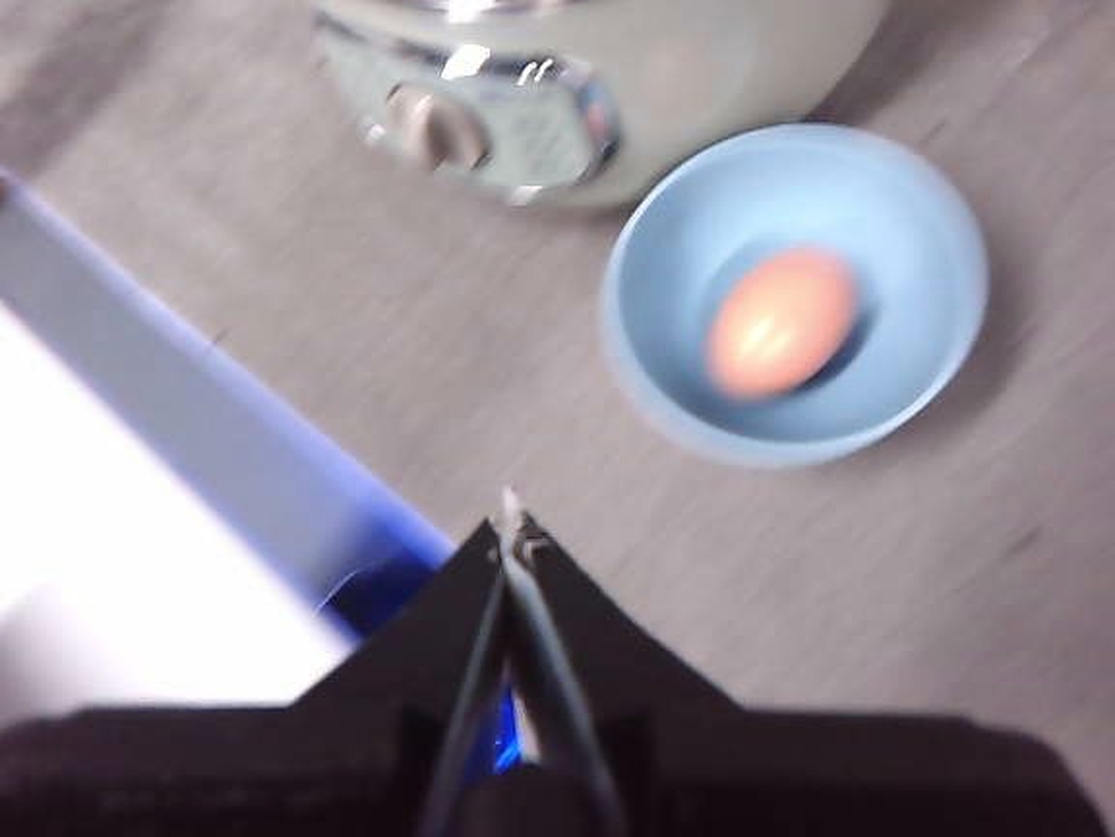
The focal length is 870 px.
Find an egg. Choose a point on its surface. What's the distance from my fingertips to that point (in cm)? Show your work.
Where the fingertips would meet: pixel (510, 538), depth ≈ 13.4 cm
Egg: pixel (783, 320), depth ≈ 31.4 cm
Forward = object depth - fingertip depth = 31.4 - 13.4 = 18.0 cm
Right of the fingertips ≈ 9.8 cm
Down from the fingertips ≈ -4.4 cm
Distance = √(forward² + right² + down²) = √(18.0² + 9.8² + (-4.4)²) = 21.0 cm
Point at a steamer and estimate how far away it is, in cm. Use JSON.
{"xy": [651, 45], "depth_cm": 27.8}
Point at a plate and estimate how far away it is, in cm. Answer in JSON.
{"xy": [922, 225], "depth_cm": 30.5}
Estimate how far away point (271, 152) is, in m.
0.452
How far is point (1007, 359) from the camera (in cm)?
32.5
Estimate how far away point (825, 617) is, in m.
0.311
